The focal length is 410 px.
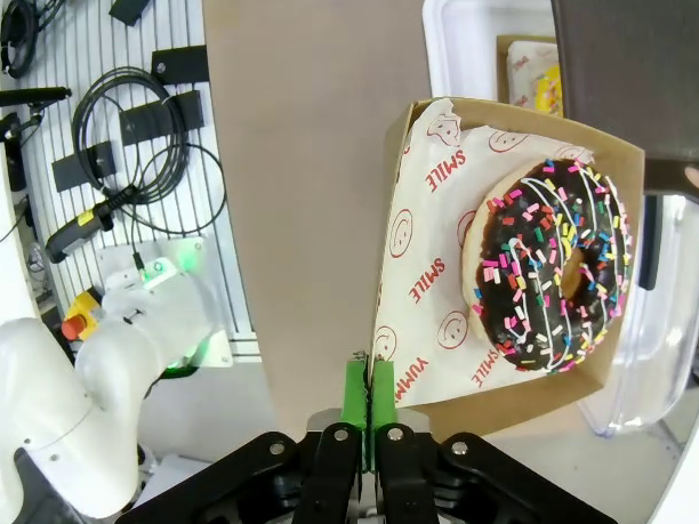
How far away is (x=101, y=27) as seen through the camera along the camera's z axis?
0.55 meters

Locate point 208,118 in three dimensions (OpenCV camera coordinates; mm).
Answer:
(-217, -222, 588)

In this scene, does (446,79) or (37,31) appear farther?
(37,31)

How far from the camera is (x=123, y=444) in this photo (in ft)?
1.33

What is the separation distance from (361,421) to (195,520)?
0.173 ft

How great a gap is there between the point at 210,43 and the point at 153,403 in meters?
1.86

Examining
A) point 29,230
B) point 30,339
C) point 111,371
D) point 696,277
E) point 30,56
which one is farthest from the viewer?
point 29,230

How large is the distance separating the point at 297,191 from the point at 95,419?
352 mm

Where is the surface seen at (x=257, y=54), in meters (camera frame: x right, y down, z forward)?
(-0.102, -0.231, 0.414)

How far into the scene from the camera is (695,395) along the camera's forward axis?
1083mm

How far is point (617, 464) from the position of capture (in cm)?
162.8

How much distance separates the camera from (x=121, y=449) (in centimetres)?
39.9

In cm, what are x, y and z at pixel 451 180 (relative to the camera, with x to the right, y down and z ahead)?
(4.3, -3.4, 16.7)

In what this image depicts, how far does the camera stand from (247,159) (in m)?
0.45

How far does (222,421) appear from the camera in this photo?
1.78 m

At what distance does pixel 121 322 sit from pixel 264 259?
0.23 metres

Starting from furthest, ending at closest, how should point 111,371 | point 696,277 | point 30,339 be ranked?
point 111,371
point 30,339
point 696,277

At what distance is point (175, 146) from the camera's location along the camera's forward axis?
1.961ft

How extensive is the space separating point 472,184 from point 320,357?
39.4 centimetres

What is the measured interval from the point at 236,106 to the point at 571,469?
2.10 metres

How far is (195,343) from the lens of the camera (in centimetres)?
65.5

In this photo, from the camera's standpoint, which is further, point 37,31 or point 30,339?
point 37,31

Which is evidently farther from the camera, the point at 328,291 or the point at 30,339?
the point at 328,291
